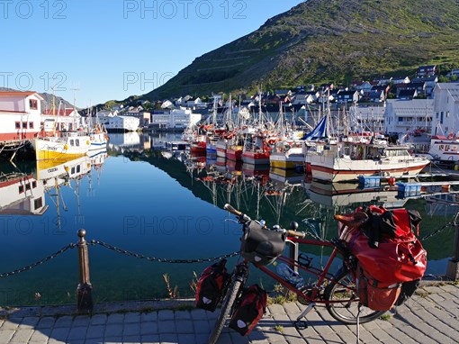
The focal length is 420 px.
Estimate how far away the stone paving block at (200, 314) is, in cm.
516.0
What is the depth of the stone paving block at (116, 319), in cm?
511.1
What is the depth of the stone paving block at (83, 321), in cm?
505.9
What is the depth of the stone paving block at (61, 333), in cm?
475.4
